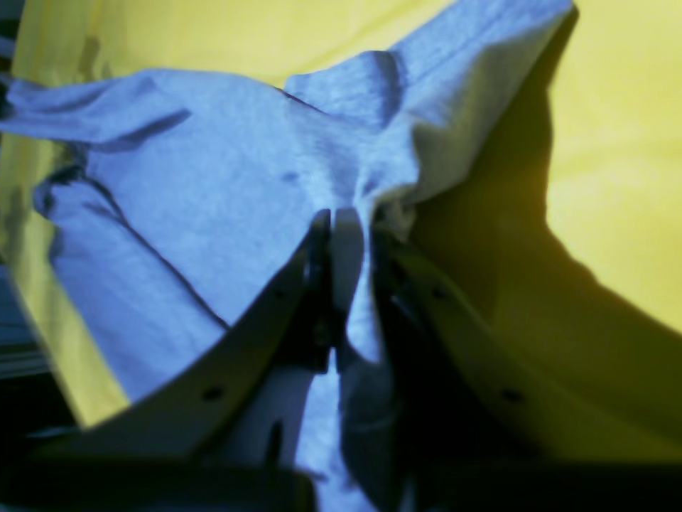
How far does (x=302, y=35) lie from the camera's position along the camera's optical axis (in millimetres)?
241

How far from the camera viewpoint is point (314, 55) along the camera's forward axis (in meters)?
0.233

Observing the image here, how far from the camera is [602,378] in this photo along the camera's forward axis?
13.2cm

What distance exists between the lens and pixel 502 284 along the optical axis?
15.5 cm

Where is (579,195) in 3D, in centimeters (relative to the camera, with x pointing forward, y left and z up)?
(14.3, -9.0, 2.3)

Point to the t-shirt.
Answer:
[220, 200]

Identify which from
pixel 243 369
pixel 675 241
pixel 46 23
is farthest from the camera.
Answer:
pixel 46 23

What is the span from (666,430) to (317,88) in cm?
19.7

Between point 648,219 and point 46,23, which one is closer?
point 648,219

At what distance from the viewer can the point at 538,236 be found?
148 millimetres

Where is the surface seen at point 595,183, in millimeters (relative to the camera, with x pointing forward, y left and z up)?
(140, -94, 27)

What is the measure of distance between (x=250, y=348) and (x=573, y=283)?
0.407 ft

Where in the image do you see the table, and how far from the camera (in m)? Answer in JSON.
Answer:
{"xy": [667, 178], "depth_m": 0.127}

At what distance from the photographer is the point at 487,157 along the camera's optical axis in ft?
0.532

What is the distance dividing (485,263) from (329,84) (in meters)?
0.112

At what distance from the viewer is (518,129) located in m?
0.156

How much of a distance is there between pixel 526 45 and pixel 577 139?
4.0 centimetres

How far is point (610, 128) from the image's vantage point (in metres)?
0.138

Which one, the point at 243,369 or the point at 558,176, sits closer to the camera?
the point at 243,369
